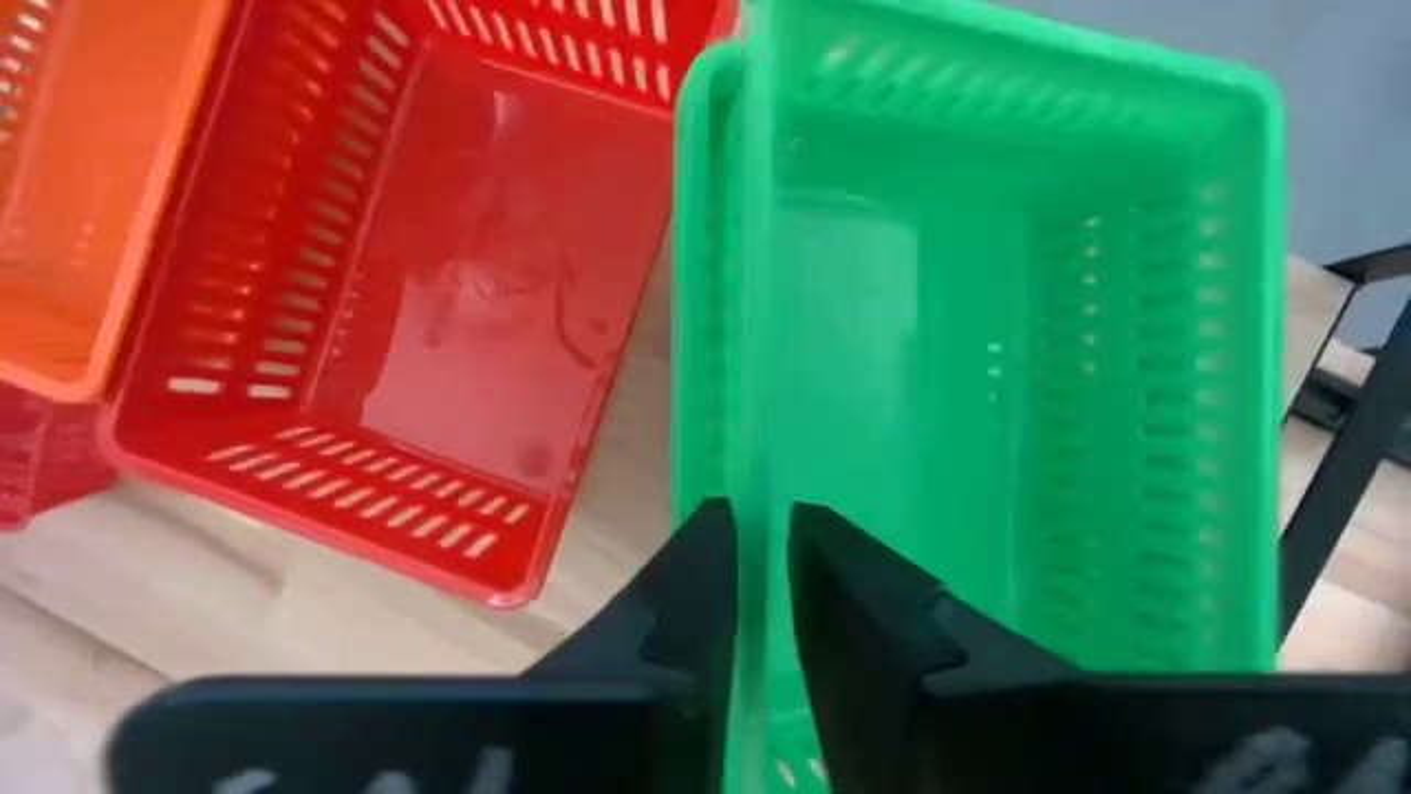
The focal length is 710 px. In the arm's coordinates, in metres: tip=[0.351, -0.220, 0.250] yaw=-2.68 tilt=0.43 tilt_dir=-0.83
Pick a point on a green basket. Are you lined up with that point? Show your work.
Green basket: pixel (1070, 133)
Spot straight below the gripper: (782, 463)
Gap right in the image ≈ 0.065 m
Gap up in the image ≈ 0.078 m
Image right, in the arm's axes = (cos(yaw), sin(yaw)) = (cos(-2.68), sin(-2.68)) = (-0.895, -0.445)
Image up, in the arm's axes = (-sin(yaw), cos(yaw)) = (0.445, -0.895)
Move = gap right * image right + gap up * image up = 0.065 * (-0.895, -0.445) + 0.078 * (0.445, -0.895) = (-0.023, -0.099) m
New position = tip + move = (0.351, -0.220) + (-0.023, -0.099) = (0.328, -0.319) m
Distance to move = sqrt((-0.023)^2 + (-0.099)^2) = 0.102 m
Lined up (within 0.02 m)? 0.102 >= 0.02, so no
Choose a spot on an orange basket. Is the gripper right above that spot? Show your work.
Orange basket: pixel (104, 65)
Spot straight below the gripper: (782, 463)
Gap right in the image ≈ -0.221 m
Gap up in the image ≈ 0.135 m
Image right, in the arm's axes = (cos(yaw), sin(yaw)) = (cos(-2.68), sin(-2.68)) = (-0.895, -0.445)
Image up, in the arm's axes = (-sin(yaw), cos(yaw)) = (0.445, -0.895)
Move = gap right * image right + gap up * image up = -0.221 * (-0.895, -0.445) + 0.135 * (0.445, -0.895) = (0.258, -0.022) m
New position = tip + move = (0.351, -0.220) + (0.258, -0.022) = (0.609, -0.242) m
Distance to move = sqrt(0.258^2 + (-0.022)^2) = 0.259 m
Lined up (within 0.02 m)? 0.259 >= 0.02, so no
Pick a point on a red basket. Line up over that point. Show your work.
Red basket: pixel (408, 243)
Spot straight below the gripper: (782, 463)
Gap right in the image ≈ -0.125 m
Gap up in the image ≈ 0.079 m
Image right, in the arm's axes = (cos(yaw), sin(yaw)) = (cos(-2.68), sin(-2.68)) = (-0.895, -0.445)
Image up, in the arm's axes = (-sin(yaw), cos(yaw)) = (0.445, -0.895)
Move = gap right * image right + gap up * image up = -0.125 * (-0.895, -0.445) + 0.079 * (0.445, -0.895) = (0.147, -0.015) m
New position = tip + move = (0.351, -0.220) + (0.147, -0.015) = (0.498, -0.235) m
Distance to move = sqrt(0.147^2 + (-0.015)^2) = 0.148 m
Lined up already (within 0.02 m)? 0.148 >= 0.02, so no
